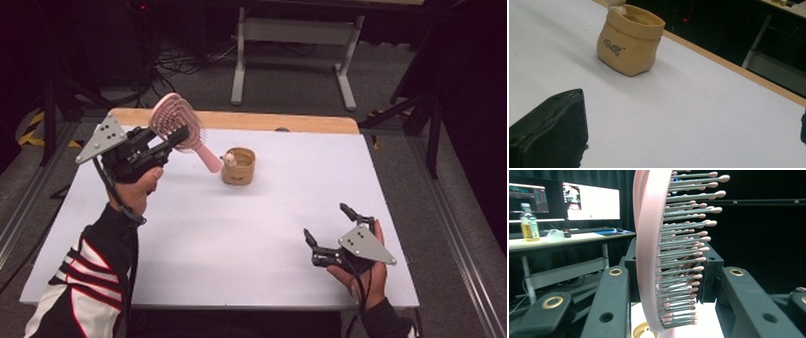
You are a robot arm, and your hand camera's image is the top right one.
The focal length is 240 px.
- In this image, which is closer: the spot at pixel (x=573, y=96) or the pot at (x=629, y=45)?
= spot at pixel (x=573, y=96)
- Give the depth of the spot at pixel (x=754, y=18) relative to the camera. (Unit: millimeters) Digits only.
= 1611
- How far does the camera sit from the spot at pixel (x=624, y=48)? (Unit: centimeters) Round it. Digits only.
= 31
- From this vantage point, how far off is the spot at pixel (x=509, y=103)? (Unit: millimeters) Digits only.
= 230
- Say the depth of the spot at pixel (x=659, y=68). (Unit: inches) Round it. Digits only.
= 15
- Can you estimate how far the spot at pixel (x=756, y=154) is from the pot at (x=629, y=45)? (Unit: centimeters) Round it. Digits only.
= 20
